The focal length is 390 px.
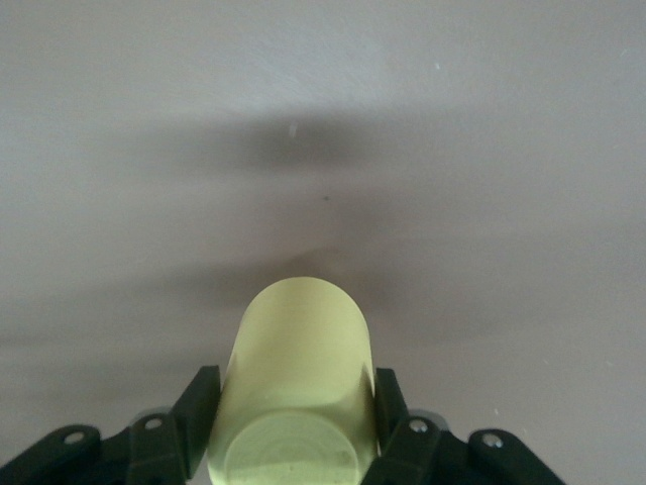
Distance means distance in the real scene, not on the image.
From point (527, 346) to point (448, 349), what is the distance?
58mm

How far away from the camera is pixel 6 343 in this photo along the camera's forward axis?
26.8cm

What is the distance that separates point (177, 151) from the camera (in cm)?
23.4

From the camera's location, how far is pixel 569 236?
25.9 cm

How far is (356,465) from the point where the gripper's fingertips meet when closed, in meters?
0.05

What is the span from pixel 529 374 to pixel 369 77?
24.1 centimetres

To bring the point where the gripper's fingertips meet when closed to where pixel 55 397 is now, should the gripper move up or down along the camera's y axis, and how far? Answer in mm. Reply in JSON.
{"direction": "down", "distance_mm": 52}

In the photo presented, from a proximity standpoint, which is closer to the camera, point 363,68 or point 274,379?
point 274,379

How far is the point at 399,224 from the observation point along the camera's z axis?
0.25 meters

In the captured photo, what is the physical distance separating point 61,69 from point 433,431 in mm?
260

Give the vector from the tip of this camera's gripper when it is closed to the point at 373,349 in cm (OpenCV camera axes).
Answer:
(4.5, 1.5, 11.6)

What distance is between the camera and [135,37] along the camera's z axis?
21.6 cm

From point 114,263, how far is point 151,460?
19.0 cm

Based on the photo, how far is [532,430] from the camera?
30.6 cm

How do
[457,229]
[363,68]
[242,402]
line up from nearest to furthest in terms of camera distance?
[242,402]
[363,68]
[457,229]

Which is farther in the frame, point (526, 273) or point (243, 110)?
point (526, 273)

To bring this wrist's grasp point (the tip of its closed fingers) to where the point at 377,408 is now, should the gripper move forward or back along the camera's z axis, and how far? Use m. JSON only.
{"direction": "back", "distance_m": 0.031}

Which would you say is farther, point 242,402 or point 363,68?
point 363,68

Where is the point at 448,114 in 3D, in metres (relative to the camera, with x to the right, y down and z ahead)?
(0.074, -0.078, 0.234)

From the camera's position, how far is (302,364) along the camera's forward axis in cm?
12.9

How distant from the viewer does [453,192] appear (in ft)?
0.81

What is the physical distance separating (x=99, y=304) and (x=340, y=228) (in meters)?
0.17

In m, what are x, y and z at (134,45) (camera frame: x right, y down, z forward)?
(-0.107, -0.111, 0.217)

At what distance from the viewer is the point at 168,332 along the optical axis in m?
0.27

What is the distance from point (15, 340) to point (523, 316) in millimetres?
355

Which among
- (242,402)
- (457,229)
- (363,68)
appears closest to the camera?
(242,402)

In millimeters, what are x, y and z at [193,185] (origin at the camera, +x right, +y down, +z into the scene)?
(-82, -36, 241)
